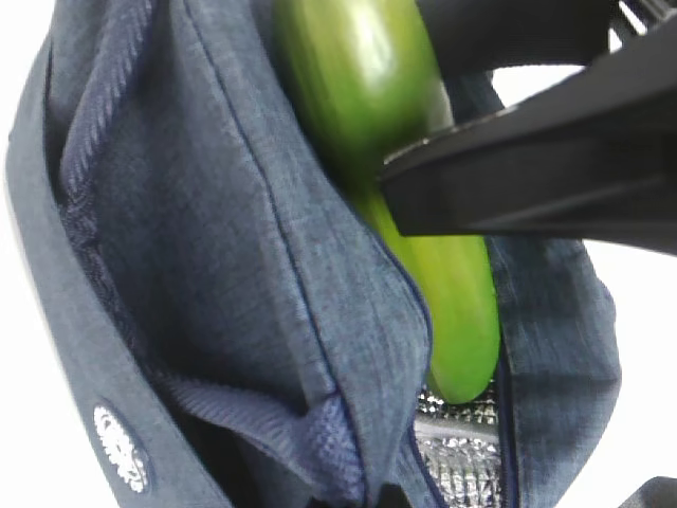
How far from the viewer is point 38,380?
254mm

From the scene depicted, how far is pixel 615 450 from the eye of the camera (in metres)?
0.321

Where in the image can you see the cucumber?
(443, 308)

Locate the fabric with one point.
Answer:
[212, 213]

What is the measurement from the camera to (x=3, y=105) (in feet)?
0.886

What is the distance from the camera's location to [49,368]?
0.837 ft

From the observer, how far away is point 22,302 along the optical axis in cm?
25.5

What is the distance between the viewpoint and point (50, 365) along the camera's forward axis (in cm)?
25.5

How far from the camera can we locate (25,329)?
0.254 metres
